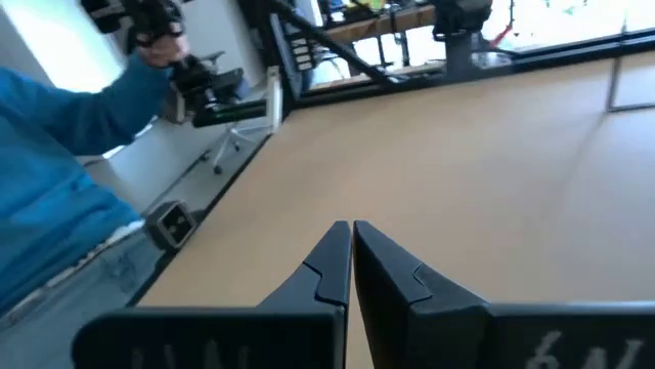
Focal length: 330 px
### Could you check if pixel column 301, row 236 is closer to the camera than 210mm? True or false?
False.

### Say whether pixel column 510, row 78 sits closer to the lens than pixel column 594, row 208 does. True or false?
False.

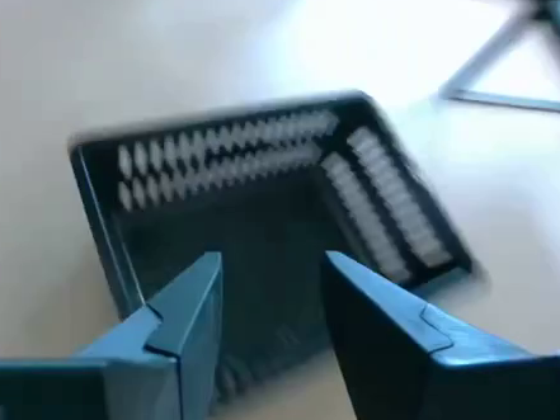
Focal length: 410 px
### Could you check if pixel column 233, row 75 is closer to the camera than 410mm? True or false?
True.

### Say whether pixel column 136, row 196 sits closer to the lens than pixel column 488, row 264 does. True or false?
True.

